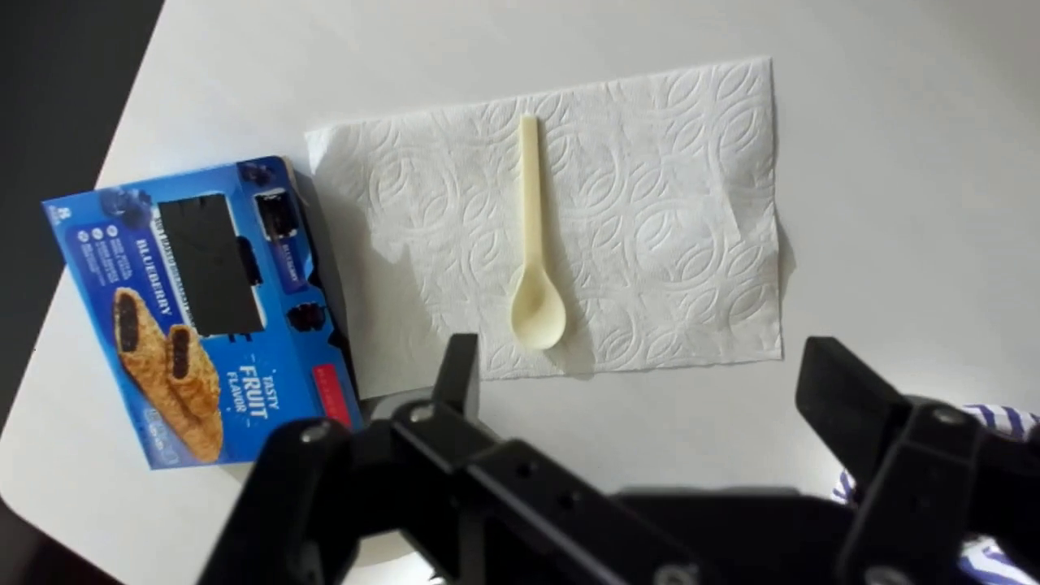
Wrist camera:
Given the location of the blue box located at (185, 244), what camera-frame translation (left/right, up/down, forward/back) would bring the embossed paper towel located at (655, 139) to it?
Answer: Left by 11.2in, down by 2.3in and forward by 0.9in
Is the embossed paper towel located at (655, 139) narrower than 4.3in or not? True or false?
Answer: False
